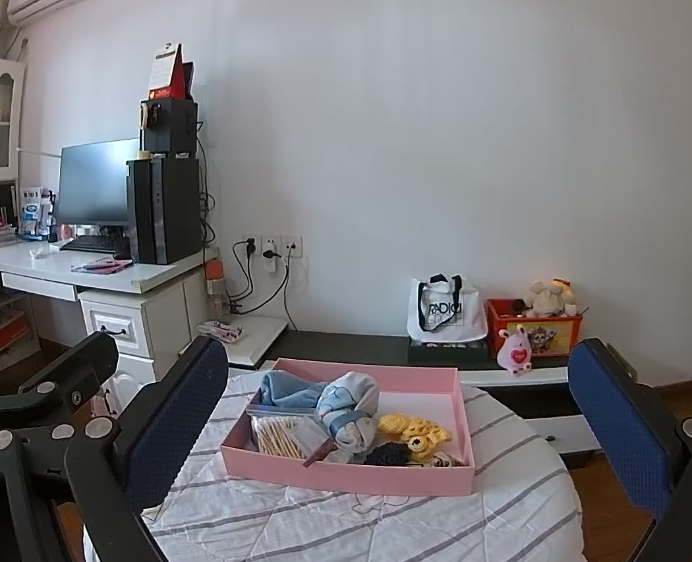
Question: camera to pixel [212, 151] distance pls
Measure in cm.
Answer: 163.1 cm

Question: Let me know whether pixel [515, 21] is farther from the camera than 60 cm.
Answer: yes

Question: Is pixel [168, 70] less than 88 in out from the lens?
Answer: yes

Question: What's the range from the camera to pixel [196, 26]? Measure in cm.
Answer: 150.6 cm

